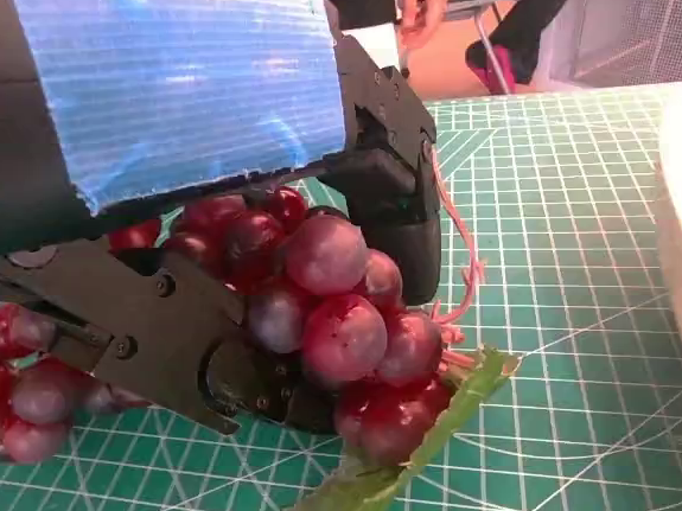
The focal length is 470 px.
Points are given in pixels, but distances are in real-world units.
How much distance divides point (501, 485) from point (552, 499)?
0.47 inches

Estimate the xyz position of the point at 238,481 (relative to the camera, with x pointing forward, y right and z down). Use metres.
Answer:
(0.127, -0.028, 0.062)

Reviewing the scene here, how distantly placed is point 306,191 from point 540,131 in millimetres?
130

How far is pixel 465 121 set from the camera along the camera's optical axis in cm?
27.1

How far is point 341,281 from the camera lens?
0.325 ft

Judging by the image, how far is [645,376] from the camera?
132 mm

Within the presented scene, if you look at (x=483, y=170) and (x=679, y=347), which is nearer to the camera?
(x=679, y=347)

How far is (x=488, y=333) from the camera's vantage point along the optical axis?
0.152 metres

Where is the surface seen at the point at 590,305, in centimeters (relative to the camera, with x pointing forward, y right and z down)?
(15.5, 8.4, 1.7)

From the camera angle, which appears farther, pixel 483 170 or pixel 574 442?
pixel 483 170

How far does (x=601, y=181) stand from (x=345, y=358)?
0.554 feet

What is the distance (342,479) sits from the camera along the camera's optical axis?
11.2 centimetres

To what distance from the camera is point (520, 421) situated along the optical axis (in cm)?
12.7

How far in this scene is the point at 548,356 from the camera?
0.142 m

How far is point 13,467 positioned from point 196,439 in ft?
0.191

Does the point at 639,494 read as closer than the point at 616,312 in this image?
Yes

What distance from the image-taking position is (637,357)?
0.137 m

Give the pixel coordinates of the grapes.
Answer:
[336,317]
